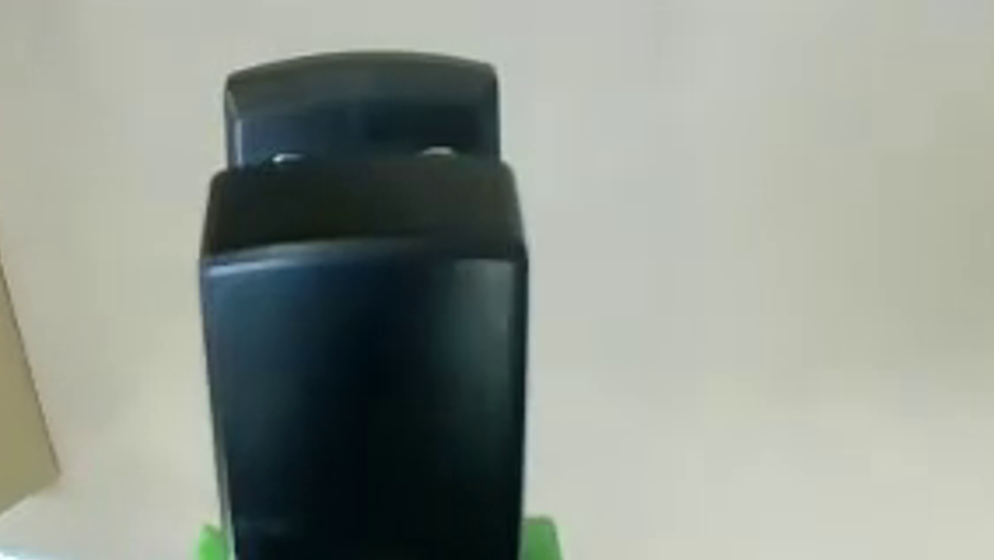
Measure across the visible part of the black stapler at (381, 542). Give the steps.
Actual size: about 2.5 cm
Edge pixels: (232, 542), (519, 542)
Apparent size = 519 - 232 = 287 px
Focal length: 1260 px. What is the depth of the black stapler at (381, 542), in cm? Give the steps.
Depth = focal length * actual size / apparent size = 1260 * 2.5 / 287 = 11.0 cm
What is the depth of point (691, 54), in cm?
34.4
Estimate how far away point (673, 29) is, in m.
0.34
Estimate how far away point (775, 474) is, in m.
0.37
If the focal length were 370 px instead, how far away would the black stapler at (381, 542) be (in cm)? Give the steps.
Depth = focal length * actual size / apparent size = 370 * 2.5 / 287 = 3.2 cm
